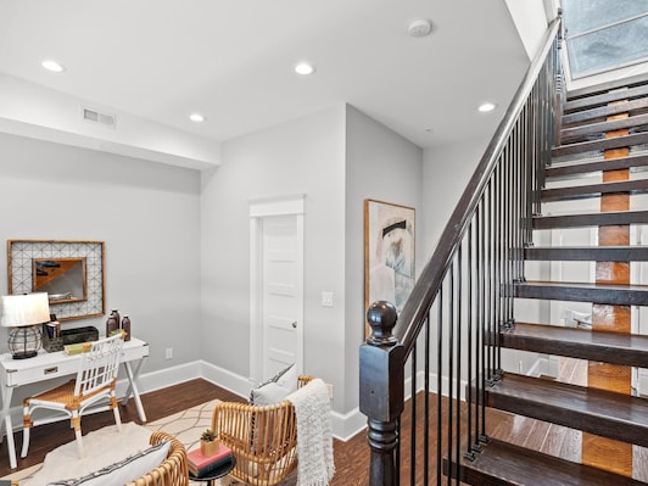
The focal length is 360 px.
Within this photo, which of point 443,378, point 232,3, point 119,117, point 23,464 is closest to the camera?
point 232,3

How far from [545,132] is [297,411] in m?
2.40

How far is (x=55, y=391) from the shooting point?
9.78 feet

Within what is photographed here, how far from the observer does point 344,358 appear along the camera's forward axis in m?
3.13

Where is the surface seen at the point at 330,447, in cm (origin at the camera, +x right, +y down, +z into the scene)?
(4, 126, 221)

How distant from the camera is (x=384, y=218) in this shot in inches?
143

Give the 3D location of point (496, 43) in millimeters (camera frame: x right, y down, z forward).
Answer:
(1080, -1252, 2312)

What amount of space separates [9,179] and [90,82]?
124cm

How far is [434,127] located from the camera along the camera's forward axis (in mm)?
3774

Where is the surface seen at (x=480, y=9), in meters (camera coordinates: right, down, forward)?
(0.85, -1.27, 2.00)

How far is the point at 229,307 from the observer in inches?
167

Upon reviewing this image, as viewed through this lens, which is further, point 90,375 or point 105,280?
point 105,280

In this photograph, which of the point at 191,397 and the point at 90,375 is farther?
the point at 191,397

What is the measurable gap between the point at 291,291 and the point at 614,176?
2.71 m

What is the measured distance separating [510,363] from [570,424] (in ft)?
10.1

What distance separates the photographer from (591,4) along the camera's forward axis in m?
3.63

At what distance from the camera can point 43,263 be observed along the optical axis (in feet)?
11.0

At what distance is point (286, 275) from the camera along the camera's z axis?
12.3 ft

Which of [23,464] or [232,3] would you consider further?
[23,464]

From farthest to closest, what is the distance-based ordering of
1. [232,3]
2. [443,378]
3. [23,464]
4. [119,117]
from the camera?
[443,378] → [119,117] → [23,464] → [232,3]

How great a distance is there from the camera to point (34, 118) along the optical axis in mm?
2940

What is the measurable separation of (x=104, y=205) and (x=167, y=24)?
2.34 metres

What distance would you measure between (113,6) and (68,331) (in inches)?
114
